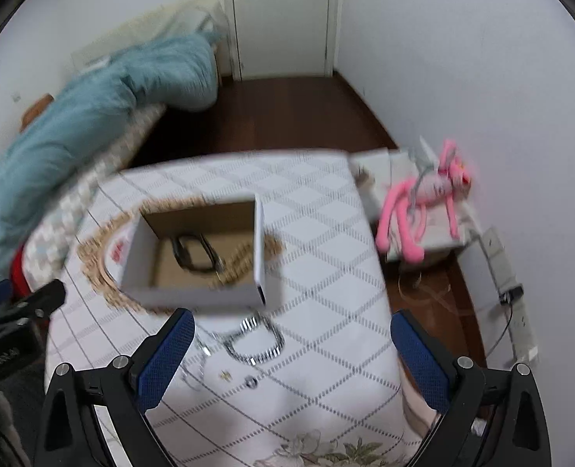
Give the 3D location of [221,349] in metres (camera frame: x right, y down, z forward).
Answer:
(-0.081, 0.139, 0.258)

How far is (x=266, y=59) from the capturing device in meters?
1.751

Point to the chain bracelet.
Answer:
[255, 342]

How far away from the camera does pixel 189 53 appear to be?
3.180 ft

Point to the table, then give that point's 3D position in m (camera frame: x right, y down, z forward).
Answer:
[325, 258], at (0.052, 0.035, 0.328)

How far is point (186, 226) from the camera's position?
328 mm

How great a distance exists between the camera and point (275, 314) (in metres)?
0.284

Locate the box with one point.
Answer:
(195, 289)

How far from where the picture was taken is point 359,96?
1.468m

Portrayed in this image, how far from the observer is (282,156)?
458mm

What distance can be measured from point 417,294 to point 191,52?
1602 millimetres

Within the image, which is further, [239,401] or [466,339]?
[466,339]

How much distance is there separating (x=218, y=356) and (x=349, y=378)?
0.158 metres

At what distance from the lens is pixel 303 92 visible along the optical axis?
1.662 metres

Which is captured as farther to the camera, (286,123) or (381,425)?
(286,123)

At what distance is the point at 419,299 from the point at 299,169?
24.40 inches

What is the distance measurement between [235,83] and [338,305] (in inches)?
87.07

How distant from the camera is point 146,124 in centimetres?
67.8

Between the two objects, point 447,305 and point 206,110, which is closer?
point 447,305

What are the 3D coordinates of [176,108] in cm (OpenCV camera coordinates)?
(-51.8, -58.9, 92.7)
